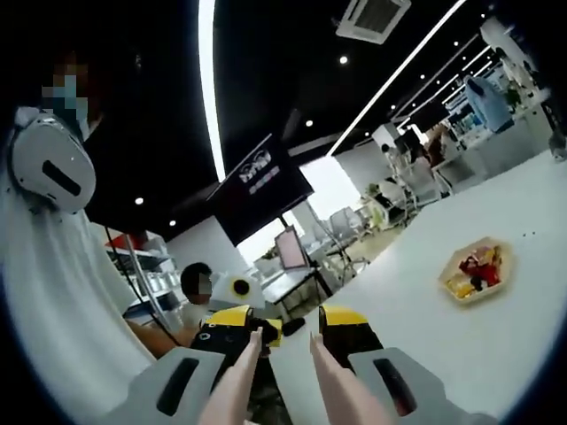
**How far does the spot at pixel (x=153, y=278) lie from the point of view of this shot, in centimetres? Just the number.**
178.1

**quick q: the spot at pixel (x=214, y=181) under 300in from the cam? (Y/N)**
Y.

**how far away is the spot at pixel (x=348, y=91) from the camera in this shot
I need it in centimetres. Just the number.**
317.2

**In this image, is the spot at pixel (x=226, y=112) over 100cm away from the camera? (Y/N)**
Y.

